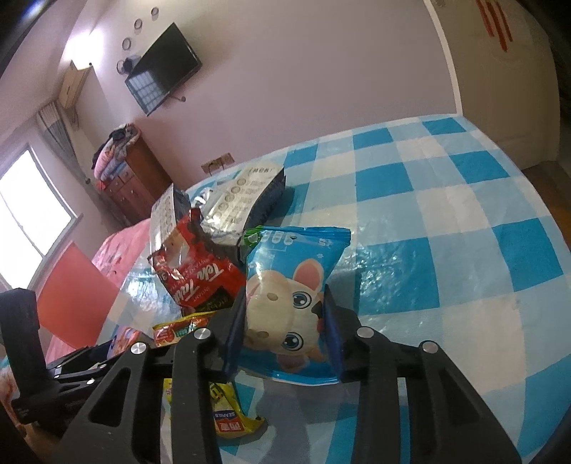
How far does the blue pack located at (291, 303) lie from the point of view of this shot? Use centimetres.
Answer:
10.0 centimetres, roughly.
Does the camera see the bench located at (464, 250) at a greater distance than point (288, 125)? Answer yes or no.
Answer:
no
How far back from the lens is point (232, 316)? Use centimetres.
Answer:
Its depth is about 8.8 centimetres.
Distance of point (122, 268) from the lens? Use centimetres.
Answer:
Approximately 68.5 centimetres.
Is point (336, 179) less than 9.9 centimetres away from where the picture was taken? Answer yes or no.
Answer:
no
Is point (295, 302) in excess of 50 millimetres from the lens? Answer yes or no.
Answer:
yes
